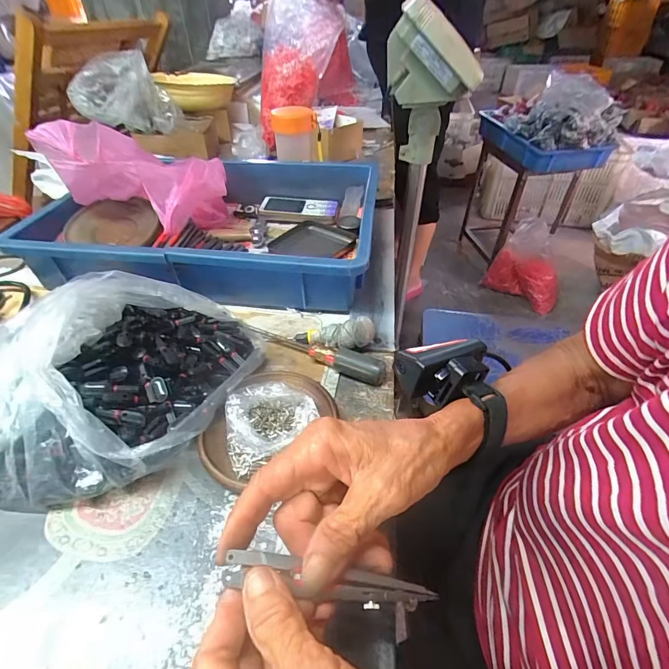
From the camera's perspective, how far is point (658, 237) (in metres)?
1.10

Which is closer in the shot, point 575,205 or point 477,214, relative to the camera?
point 575,205

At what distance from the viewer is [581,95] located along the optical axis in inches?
45.71

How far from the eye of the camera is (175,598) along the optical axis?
249 mm

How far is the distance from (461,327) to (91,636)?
1166 mm

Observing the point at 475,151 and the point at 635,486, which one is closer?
the point at 635,486

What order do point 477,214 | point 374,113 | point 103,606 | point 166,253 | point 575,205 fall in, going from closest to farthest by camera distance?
point 103,606 < point 166,253 < point 374,113 < point 575,205 < point 477,214

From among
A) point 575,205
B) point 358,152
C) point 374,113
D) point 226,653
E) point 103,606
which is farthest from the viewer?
point 575,205

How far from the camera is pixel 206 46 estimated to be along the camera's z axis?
4.232 ft

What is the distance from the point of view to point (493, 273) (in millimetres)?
1496

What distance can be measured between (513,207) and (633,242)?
1.299 feet

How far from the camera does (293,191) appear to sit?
62.0 cm

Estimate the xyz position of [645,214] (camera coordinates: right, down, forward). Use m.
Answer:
(0.999, -0.384, 1.239)

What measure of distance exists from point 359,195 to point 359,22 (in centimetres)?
128.2

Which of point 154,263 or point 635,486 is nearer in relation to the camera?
point 635,486

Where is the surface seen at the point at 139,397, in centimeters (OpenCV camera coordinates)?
(-16.8, 5.4, 33.2)

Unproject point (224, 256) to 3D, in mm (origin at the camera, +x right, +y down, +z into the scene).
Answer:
(-117, -83, 409)

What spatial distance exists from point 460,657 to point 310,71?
953mm

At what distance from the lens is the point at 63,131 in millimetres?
432

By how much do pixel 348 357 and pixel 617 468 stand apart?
223mm

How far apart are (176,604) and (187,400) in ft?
0.48

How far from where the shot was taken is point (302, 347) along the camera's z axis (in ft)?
1.36

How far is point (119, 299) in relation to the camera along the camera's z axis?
1.172 ft
